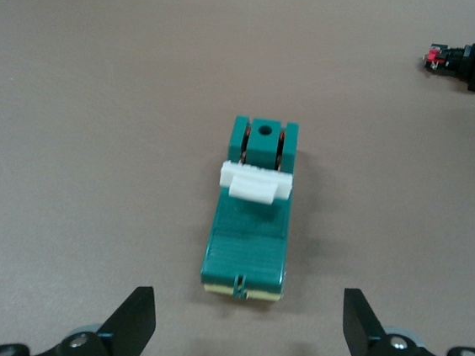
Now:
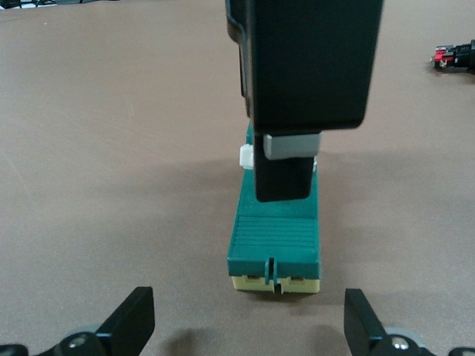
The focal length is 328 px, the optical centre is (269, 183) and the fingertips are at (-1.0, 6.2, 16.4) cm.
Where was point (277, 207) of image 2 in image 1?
[250, 223]
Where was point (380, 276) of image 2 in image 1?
[333, 289]
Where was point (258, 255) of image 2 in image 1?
[229, 270]
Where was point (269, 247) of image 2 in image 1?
[239, 264]
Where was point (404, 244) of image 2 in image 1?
[362, 259]
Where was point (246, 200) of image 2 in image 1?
[222, 212]
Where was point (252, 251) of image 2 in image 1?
[224, 265]
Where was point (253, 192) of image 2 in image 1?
[229, 205]
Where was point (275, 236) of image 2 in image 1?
[246, 253]
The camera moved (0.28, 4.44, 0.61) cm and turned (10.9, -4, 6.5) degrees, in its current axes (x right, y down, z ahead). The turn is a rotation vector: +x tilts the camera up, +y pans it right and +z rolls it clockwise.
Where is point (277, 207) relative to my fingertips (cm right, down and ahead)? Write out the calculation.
Match in image 1: (250, 223)
Lens distortion: small
With the camera's turn undone = (250, 223) rotated by (-10.9, 4, -6.5) degrees = (281, 289)
Parallax in y = 289 - 207 = 82 px
Pixels from centre = 289 - 183 = 106 px
Depth = (focal length · move down - pixels from centre · move ahead) / parallax = (328 · 4.44 - 106 · 0.61) / 82 = (1456.32 - 64.66) / 82 = 1391.66 / 82 = 17.0 cm
Right of the camera = (x - centre x) · depth / focal length = (277 - 269) · 17.0 / 328 = 0.4 cm
Down from the camera = (y - centre y) · depth / focal length = (207 - 183) · 17.0 / 328 = 1.2 cm
Offset = (right, down, depth) - fingertips = (0.4, 1.2, 17.0) - (-1.0, 6.2, 16.4) = (1.4, -5.0, 0.6) cm
Between the fingers? no
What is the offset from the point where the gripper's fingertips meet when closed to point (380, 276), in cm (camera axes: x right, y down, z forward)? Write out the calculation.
Match in image 1: (333, 289)
Lens distortion: small
With the camera's turn undone = (333, 289) rotated by (-10.9, 4, -6.5) degrees = (380, 356)
Parallax in y = 356 - 276 = 80 px
Pixels from centre = 356 - 183 = 173 px
Depth = (focal length · move down - pixels from centre · move ahead) / parallax = (328 · 4.44 - 173 · 0.61) / 80 = (1456.32 - 105.53) / 80 = 1350.79 / 80 = 16.9 cm
Right of the camera = (x - centre x) · depth / focal length = (380 - 269) · 16.9 / 328 = 5.7 cm
Down from the camera = (y - centre y) · depth / focal length = (276 - 183) · 16.9 / 328 = 4.8 cm
Offset = (right, down, depth) - fingertips = (5.7, 4.8, 16.9) - (-1.0, 6.2, 16.4) = (6.7, -1.4, 0.5) cm
Between the fingers? no
